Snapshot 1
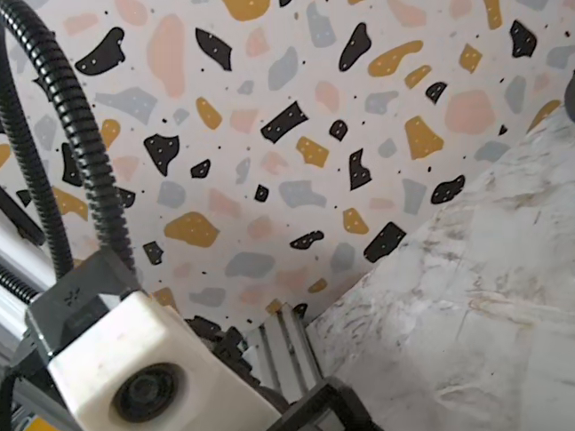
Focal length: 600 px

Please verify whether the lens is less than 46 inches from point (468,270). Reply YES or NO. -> YES
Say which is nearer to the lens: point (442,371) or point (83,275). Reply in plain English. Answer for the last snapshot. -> Between point (83,275) and point (442,371), the nearer to the camera turns out to be point (83,275).
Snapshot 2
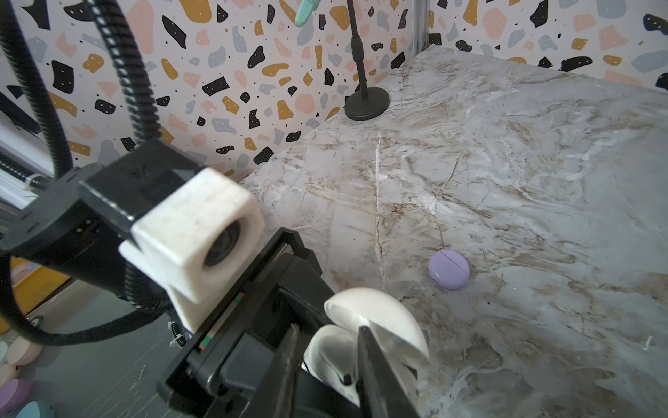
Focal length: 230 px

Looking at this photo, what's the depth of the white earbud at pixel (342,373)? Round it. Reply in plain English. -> The scene depth at the white earbud at pixel (342,373) is 4 inches.
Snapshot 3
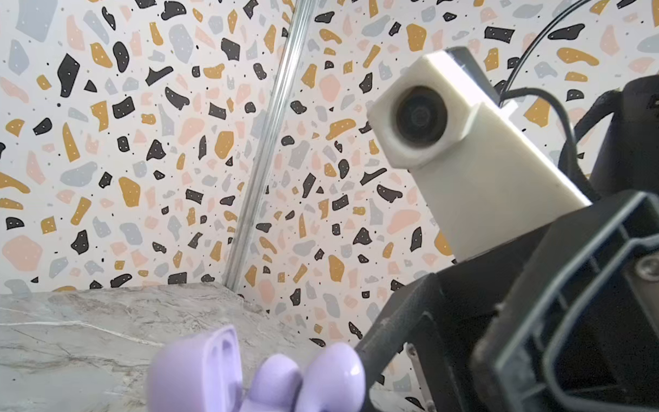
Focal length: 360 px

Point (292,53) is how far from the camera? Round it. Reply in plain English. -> The camera sees point (292,53) at a depth of 37 inches.
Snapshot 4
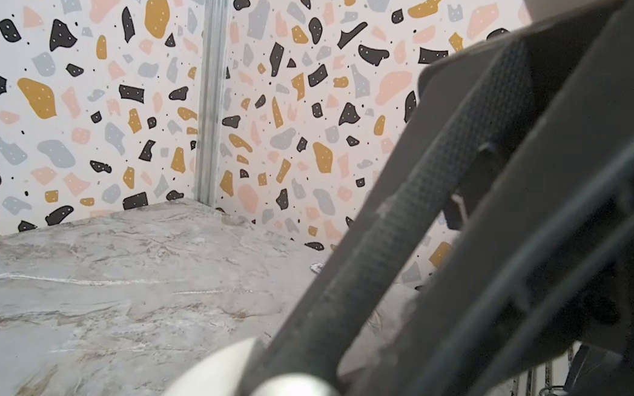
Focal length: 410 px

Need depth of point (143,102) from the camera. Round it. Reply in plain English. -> The distance between the lens and point (143,102) is 31 inches.
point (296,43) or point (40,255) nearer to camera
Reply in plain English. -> Of point (296,43) and point (40,255), the lower depth value goes to point (40,255).
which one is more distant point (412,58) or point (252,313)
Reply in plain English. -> For point (412,58) versus point (252,313), the deeper object is point (412,58).
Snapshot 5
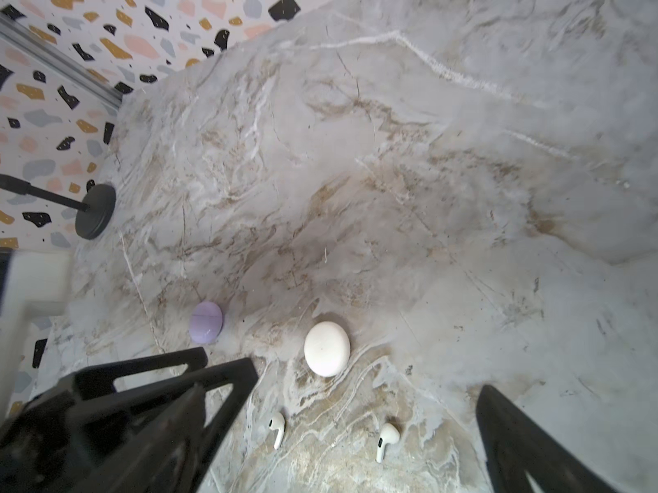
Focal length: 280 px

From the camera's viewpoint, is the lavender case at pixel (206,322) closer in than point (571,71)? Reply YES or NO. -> NO
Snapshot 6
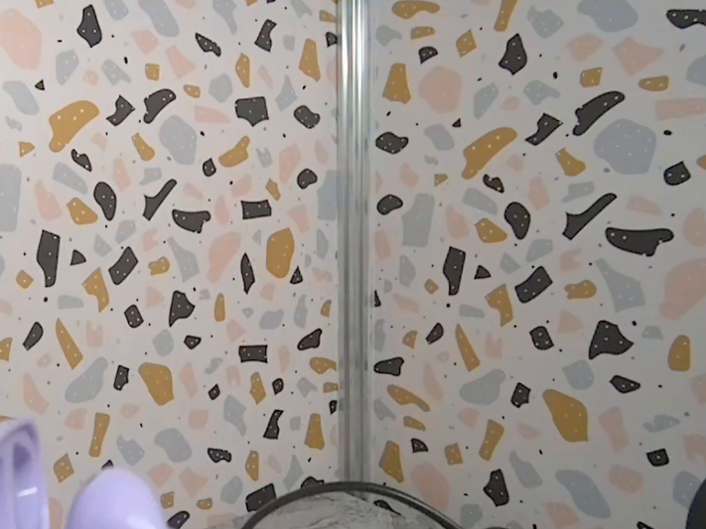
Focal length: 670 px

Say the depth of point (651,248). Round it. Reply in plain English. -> From where the picture was taken, point (651,248) is about 33 inches away.
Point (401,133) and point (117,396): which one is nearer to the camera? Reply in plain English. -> In the comparison between point (401,133) and point (117,396), the closer to the camera is point (117,396).
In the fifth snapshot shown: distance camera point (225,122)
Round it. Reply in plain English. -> Point (225,122) sits 19 inches from the camera.
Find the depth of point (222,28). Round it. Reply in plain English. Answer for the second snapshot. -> Point (222,28) sits 19 inches from the camera.
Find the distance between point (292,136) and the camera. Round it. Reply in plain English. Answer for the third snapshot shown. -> The z-distance from the camera to point (292,136) is 38 inches.
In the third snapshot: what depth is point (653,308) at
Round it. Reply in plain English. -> Looking through the camera, point (653,308) is about 4 inches away.
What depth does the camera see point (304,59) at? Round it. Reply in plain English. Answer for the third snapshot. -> Point (304,59) lies at roughly 38 inches from the camera.
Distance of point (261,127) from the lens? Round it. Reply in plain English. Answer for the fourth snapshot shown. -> Point (261,127) is at a depth of 35 inches.
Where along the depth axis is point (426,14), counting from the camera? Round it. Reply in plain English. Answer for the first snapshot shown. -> Looking through the camera, point (426,14) is about 28 inches away.
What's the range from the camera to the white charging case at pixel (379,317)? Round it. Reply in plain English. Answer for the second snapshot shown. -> The white charging case at pixel (379,317) has a depth from the camera of 4 inches.
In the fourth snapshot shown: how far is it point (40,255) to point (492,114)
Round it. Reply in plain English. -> The Euclidean distance from point (40,255) to point (492,114) measures 25 inches.
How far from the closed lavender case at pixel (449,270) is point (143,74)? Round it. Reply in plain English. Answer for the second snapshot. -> The real-world distance between point (143,74) and the closed lavender case at pixel (449,270) is approximately 13 inches.
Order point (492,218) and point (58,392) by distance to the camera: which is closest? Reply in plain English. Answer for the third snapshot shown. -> When point (492,218) and point (58,392) are compared by distance to the camera, the closer is point (492,218).
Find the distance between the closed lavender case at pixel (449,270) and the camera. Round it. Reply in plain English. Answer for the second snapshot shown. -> From where the picture was taken, the closed lavender case at pixel (449,270) is about 12 inches away.
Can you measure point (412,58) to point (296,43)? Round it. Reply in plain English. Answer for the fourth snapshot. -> In the real scene, point (412,58) and point (296,43) are separated by 9 inches, point to point.
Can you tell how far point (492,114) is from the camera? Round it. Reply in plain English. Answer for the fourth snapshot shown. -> The range from the camera to point (492,114) is 3 inches.
